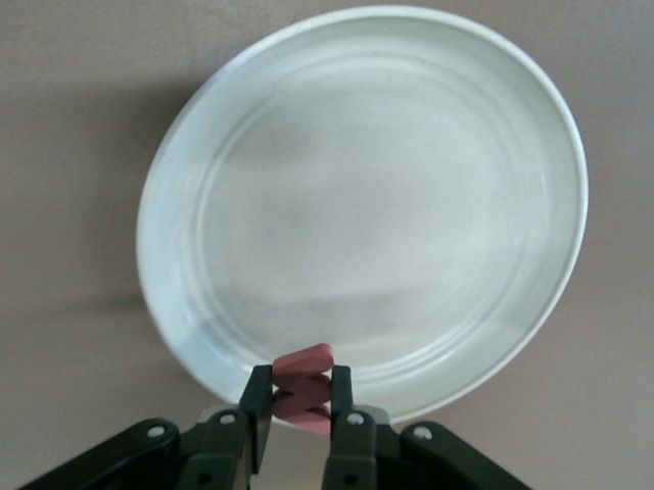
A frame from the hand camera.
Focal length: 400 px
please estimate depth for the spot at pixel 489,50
14.8 cm.
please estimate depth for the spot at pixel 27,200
16.3 cm.
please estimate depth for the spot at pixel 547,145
17.2 cm.
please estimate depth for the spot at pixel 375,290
20.3 cm.
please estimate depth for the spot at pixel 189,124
14.1 cm.
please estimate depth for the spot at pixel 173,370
20.9 cm.
